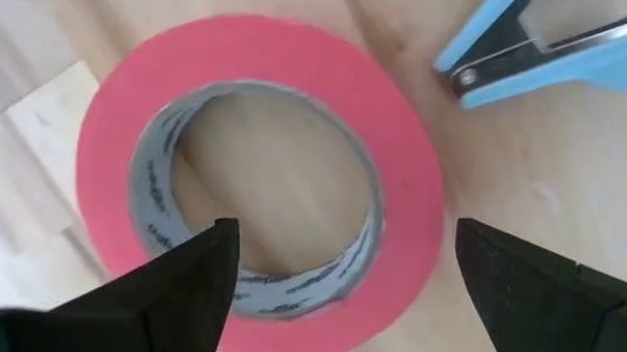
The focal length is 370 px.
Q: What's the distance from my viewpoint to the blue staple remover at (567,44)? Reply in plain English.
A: That's 4.0 inches.
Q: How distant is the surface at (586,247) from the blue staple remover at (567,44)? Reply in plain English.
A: Estimated: 3.2 inches.
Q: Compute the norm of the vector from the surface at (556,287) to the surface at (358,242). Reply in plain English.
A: approx 3.1 inches
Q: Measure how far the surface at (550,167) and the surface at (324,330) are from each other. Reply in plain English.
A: Roughly 3.9 inches.
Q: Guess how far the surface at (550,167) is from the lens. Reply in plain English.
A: Close to 5.1 inches.
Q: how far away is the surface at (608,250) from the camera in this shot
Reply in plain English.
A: Roughly 5.4 inches.
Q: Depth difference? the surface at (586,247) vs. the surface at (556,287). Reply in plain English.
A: Looks like 2.7 inches.
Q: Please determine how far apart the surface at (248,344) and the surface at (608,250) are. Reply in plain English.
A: Just about 5.4 inches.
